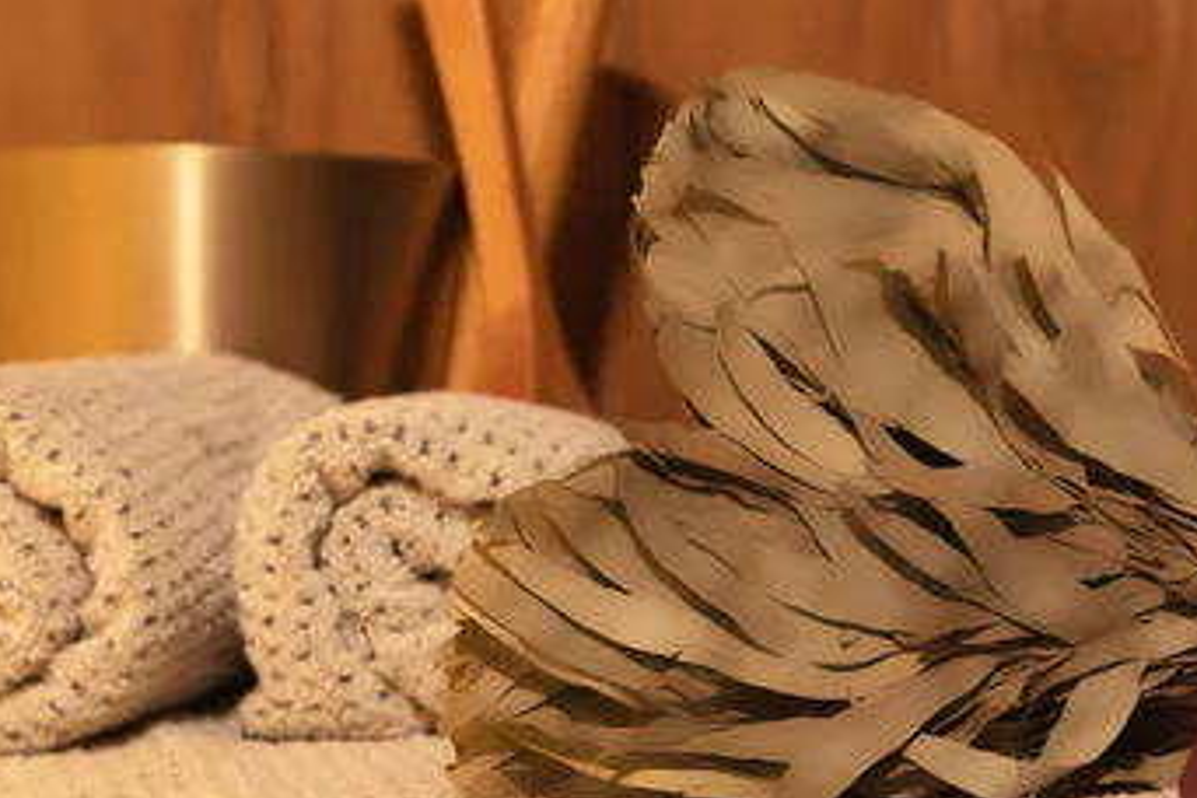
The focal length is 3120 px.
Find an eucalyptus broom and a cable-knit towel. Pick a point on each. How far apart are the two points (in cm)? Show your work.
Eucalyptus broom: pixel (887, 502), depth ≈ 110.0 cm
Cable-knit towel: pixel (379, 551), depth ≈ 120.7 cm
Offset in the image plane ≈ 19.9 cm
Depth offset = 120.7 − 110.0 = 10.7 cm
Total distance = √(offset in the image plane² + depth offset²) = √(19.9² + 10.7²) = 22.6 cm
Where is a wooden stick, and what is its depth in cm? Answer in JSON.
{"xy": [474, 106], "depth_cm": 143.2}
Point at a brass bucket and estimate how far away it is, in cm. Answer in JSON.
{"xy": [176, 257], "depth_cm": 135.5}
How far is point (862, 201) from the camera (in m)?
1.156
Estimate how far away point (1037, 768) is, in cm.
105.8
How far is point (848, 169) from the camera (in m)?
1.166
